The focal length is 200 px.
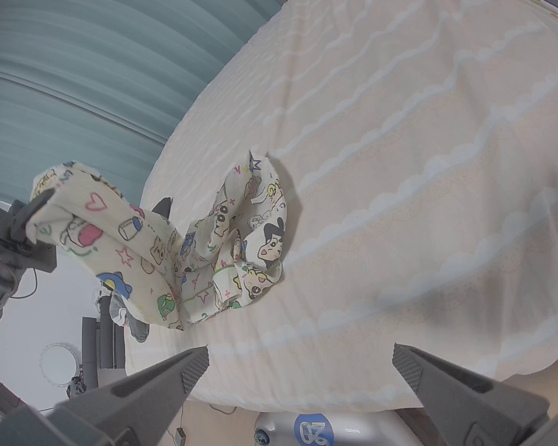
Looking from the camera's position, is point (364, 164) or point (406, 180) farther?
point (364, 164)

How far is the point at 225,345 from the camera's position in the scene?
0.243 meters

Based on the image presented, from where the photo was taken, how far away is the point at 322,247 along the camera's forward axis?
0.627 ft

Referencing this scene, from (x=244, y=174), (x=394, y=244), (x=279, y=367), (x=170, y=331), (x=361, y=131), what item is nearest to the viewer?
(x=394, y=244)

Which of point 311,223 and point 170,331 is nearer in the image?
point 311,223

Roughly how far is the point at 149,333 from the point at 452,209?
29.52 inches

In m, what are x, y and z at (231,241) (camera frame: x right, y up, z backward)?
(-0.062, -0.023, -0.256)

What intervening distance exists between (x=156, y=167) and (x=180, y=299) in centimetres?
132.4

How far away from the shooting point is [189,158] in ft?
2.156

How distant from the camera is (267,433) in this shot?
308mm

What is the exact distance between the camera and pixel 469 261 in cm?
10.0

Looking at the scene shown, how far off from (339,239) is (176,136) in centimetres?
124.6

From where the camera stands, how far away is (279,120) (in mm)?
307

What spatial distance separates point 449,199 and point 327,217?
4.48 inches

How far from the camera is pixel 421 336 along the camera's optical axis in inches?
4.20

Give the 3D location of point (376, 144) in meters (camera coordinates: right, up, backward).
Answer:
(0.098, 0.083, -0.185)

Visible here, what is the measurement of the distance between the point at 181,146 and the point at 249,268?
2.877 ft

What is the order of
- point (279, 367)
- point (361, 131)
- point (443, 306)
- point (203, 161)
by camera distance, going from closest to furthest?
point (443, 306) < point (279, 367) < point (361, 131) < point (203, 161)

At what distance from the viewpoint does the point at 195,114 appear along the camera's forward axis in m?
0.938

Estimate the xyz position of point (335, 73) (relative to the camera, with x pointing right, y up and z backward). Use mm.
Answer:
(81, 231, -261)

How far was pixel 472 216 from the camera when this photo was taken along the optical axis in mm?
105

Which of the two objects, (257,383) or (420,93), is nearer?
(420,93)

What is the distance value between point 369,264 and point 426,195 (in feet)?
0.246
